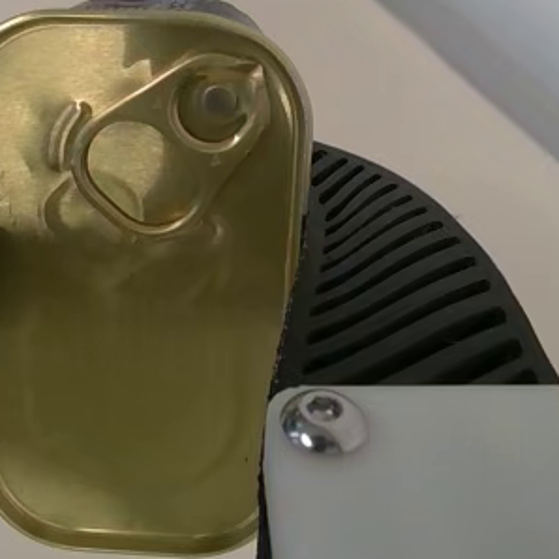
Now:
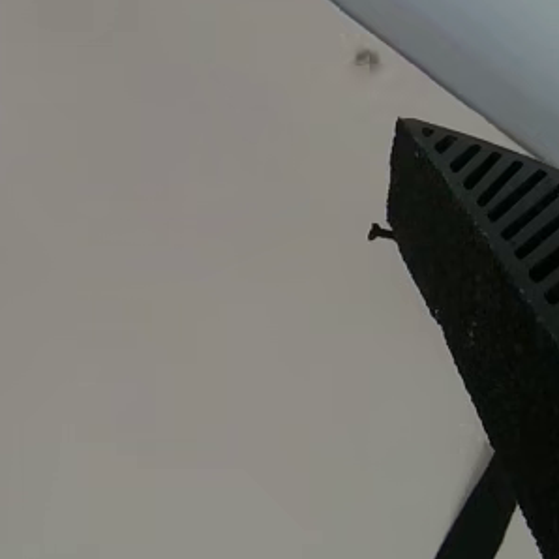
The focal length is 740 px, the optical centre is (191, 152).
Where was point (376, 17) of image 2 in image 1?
out of view
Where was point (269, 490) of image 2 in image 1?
out of view
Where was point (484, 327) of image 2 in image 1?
on the gripper
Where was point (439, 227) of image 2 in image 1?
on the gripper
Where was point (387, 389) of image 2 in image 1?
out of view
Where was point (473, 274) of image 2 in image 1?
on the gripper
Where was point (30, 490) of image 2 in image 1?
out of view
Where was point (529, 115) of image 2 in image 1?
out of view
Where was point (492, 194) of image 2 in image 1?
on the gripper
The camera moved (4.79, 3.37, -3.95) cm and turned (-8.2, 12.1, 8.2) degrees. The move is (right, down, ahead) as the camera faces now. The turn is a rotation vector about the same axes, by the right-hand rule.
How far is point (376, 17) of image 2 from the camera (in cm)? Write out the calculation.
In image 1: out of view, so can't triangulate
Depth by eye ≈ 48.2 cm
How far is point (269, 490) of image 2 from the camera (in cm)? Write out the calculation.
In image 1: out of view, so can't triangulate
Depth by eye ≈ 34.2 cm
